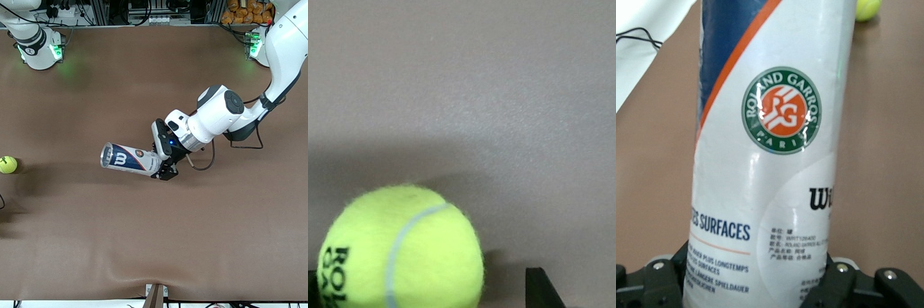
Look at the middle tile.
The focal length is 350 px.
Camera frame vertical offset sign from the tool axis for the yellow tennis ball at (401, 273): Up
